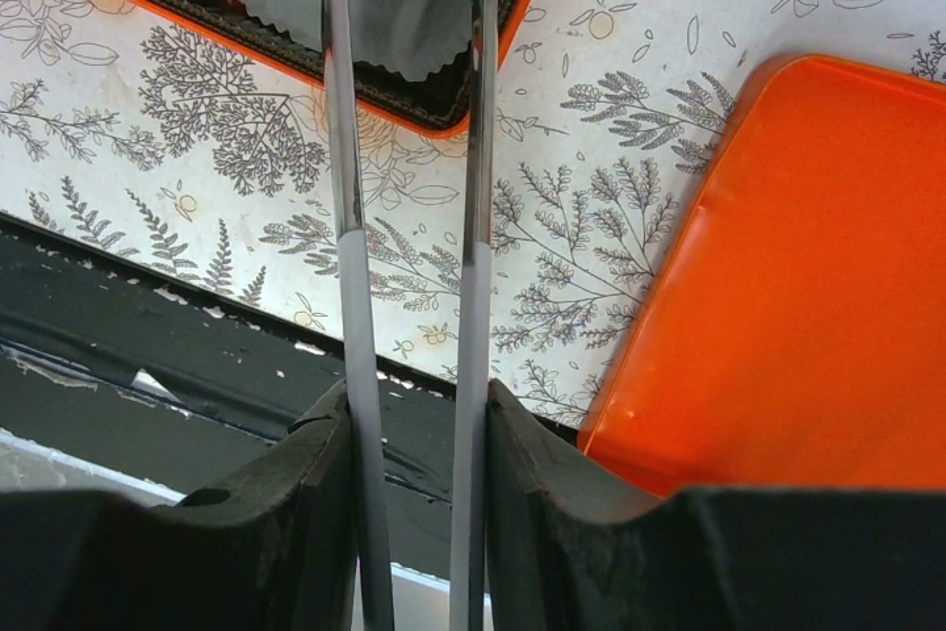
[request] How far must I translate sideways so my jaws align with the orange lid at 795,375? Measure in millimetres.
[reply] right by 175 mm
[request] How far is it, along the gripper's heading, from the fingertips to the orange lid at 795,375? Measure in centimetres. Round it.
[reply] 7 cm
